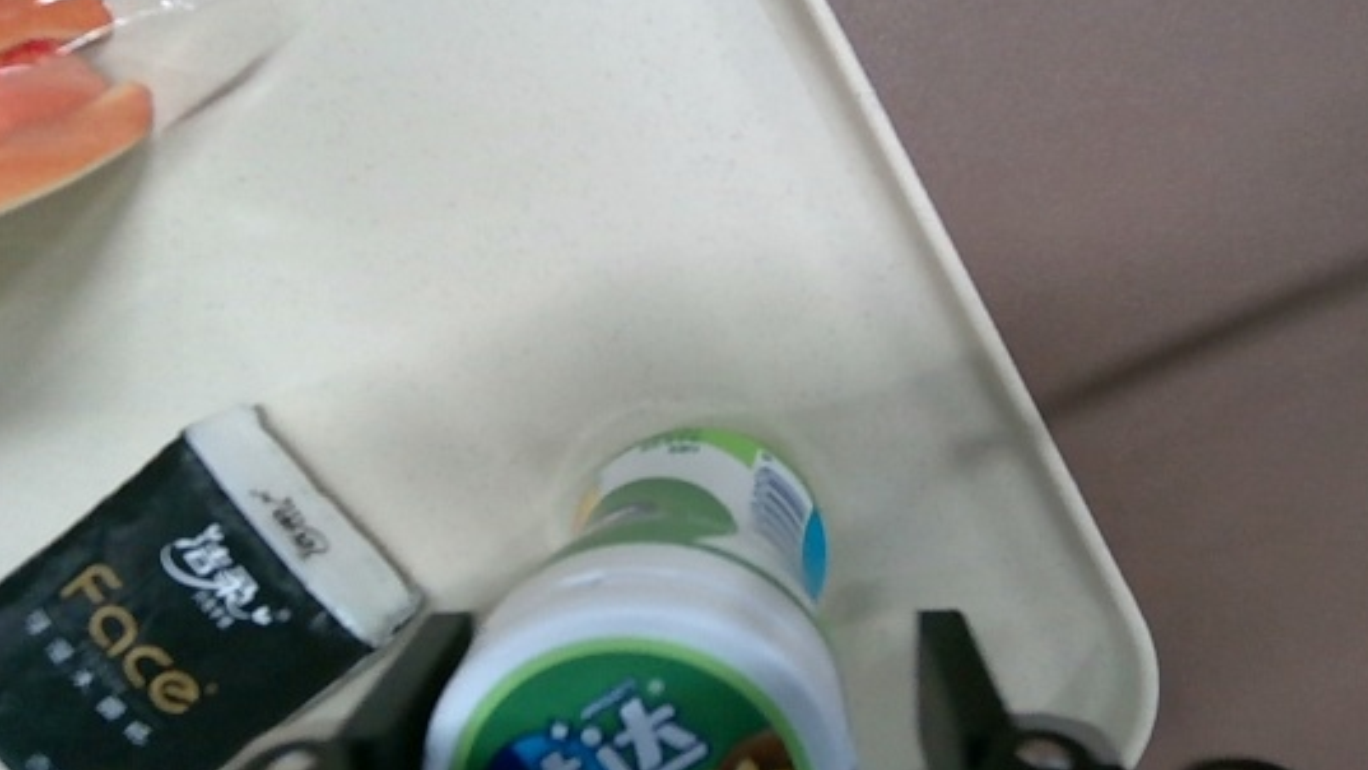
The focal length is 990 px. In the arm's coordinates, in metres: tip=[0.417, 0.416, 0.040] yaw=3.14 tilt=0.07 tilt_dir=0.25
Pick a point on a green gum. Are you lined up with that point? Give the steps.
Green gum: pixel (638, 763)
Going straight down, the gripper lands at: (703, 639)
Error right in the picture: about -0.002 m
Error up in the picture: about 0.005 m (measured in the arm's xy plane; from this camera angle, the point appears below the landing spot)
Picture right, in the arm's axes = (cos(yaw), sin(yaw)) = (cos(3.14), sin(3.14)) = (-1.000, 0.002)
Picture up, in the arm's axes = (-sin(yaw), cos(yaw)) = (-0.002, -1.000)
Move = error right * picture right + error up * picture up = -0.002 * (-1.000, 0.002) + 0.005 * (-0.002, -1.000) = (0.002, -0.005) m
New position = tip + move = (0.417, 0.416) + (0.002, -0.005) = (0.419, 0.411) m
Distance to move = sqrt(0.002^2 + (-0.005)^2) = 0.005 m
Lined up (within 0.02 m)? 0.005 < 0.02, so yes
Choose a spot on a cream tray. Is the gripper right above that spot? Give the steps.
Cream tray: pixel (447, 149)
Going straight down, the gripper lands at: (703, 639)
Error right in the picture: about -0.054 m
Error up in the picture: about 0.078 m
Picture right, in the arm's axes = (cos(yaw), sin(yaw)) = (cos(3.14), sin(3.14)) = (-1.000, 0.002)
Picture up, in the arm's axes = (-sin(yaw), cos(yaw)) = (-0.002, -1.000)
Move = error right * picture right + error up * picture up = -0.054 * (-1.000, 0.002) + 0.078 * (-0.002, -1.000) = (0.054, -0.078) m
New position = tip + move = (0.417, 0.416) + (0.054, -0.078) = (0.471, 0.338) m
Distance to move = sqrt(0.054^2 + (-0.078)^2) = 0.095 m
Lined up (within 0.02 m)? 0.095 >= 0.02, so no
